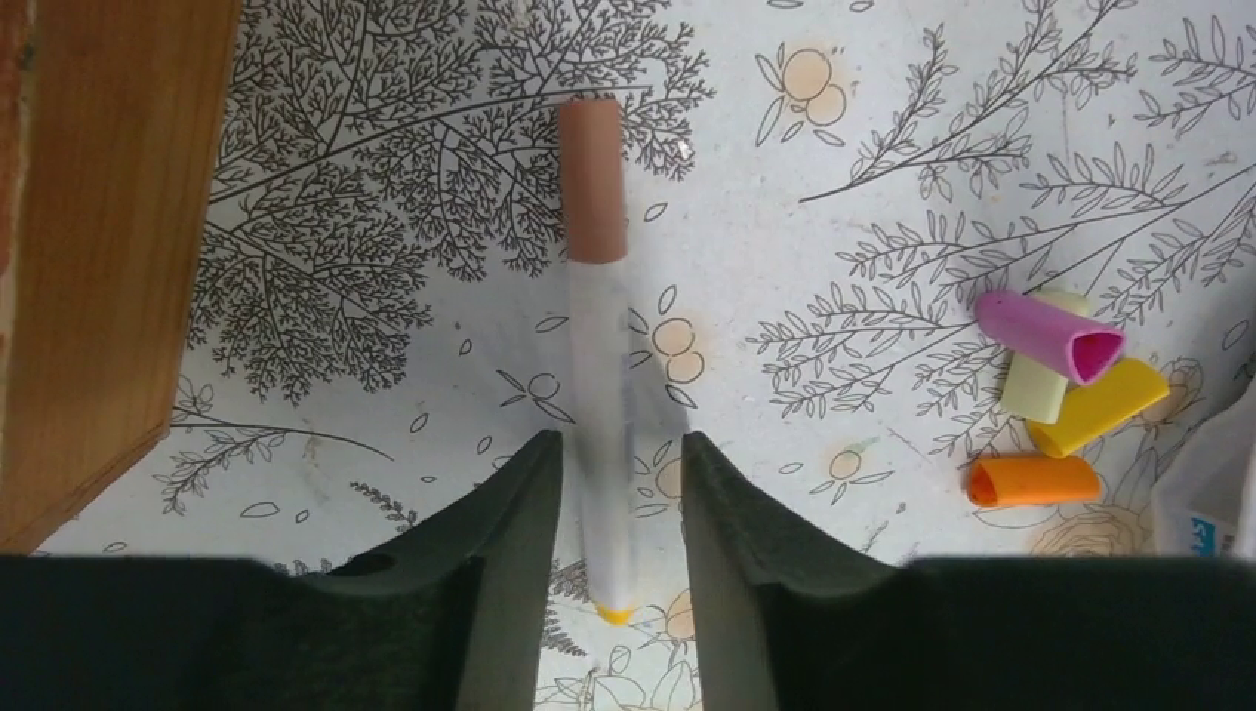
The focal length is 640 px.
Prompt: In the camera image, which way does the gripper travel when it goes straight from the purple pen cap located at <1074, 344> over to the brownish cap located at <590, 139>: left or right?
Response: Left.

Prompt: When the purple pen cap located at <1074, 344> is dragged toward the photo's centre, which side of it leads, left or right?
Response: Left.

